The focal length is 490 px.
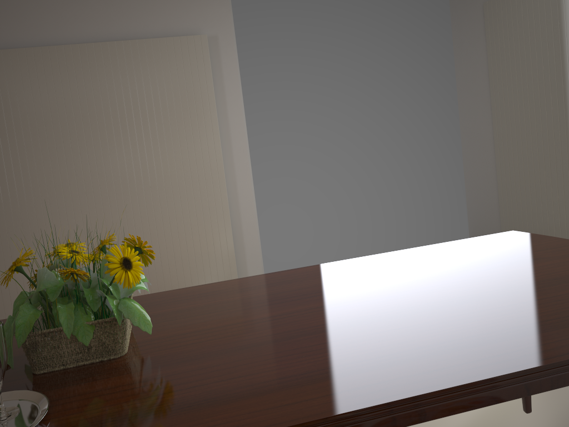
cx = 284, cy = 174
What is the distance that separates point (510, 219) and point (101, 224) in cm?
307

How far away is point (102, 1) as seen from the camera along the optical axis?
3.59 metres

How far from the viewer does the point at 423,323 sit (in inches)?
36.8

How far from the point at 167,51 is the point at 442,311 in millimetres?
3142

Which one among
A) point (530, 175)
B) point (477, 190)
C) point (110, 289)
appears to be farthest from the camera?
point (477, 190)

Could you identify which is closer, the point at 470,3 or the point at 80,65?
the point at 80,65

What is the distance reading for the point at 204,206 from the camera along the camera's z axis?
12.3ft

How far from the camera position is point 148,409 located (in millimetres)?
745

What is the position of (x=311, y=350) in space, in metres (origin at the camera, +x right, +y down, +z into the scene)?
(0.05, 0.32, 0.88)

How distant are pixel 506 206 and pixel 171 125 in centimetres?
262

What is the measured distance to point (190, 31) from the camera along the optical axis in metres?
3.73

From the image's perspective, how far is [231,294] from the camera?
124 cm

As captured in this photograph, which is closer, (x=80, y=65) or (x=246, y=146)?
(x=80, y=65)

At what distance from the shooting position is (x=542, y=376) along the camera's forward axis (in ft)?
2.44

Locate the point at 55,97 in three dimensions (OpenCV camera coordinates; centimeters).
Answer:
(-163, -55, 350)

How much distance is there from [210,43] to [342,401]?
340 cm

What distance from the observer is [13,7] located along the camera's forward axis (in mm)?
3473

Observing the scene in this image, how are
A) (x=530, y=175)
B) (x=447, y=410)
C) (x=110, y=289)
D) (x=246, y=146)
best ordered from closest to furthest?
1. (x=447, y=410)
2. (x=110, y=289)
3. (x=530, y=175)
4. (x=246, y=146)

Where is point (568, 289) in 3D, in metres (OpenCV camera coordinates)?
(0.59, 0.24, 1.02)

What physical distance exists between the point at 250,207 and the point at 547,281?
9.70ft

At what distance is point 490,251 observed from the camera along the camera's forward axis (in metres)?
1.36

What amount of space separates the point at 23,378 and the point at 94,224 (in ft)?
9.37

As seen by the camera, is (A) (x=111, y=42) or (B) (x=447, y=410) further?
(A) (x=111, y=42)
